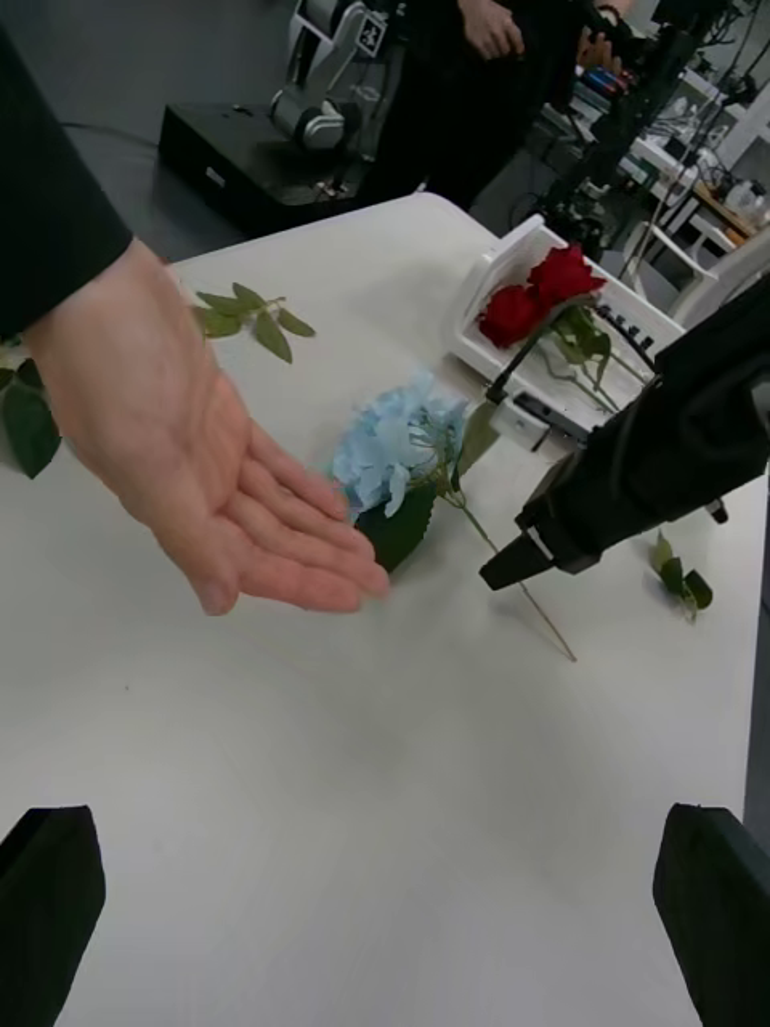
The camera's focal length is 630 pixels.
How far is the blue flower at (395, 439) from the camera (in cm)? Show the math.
True size ≈ 7.4 cm
Endpoints: (370, 404), (424, 478)
Apparent size = sqrt((424 - 370)^2 + (478 - 404)^2) = 92 px
Distance = focal length * true size / apparent size = 630 * 7.4 / 92 = 50.7 cm
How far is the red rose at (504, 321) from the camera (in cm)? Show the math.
True size ≈ 7.9 cm
Endpoints: (488, 337), (534, 292)
Apparent size = sqrt((534 - 488)^2 + (337 - 292)^2) = 64 px
Distance = focal length * true size / apparent size = 630 * 7.9 / 64 = 77.8 cm
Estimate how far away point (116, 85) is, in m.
2.440
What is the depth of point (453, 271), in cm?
91.6
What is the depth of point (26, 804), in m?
0.313
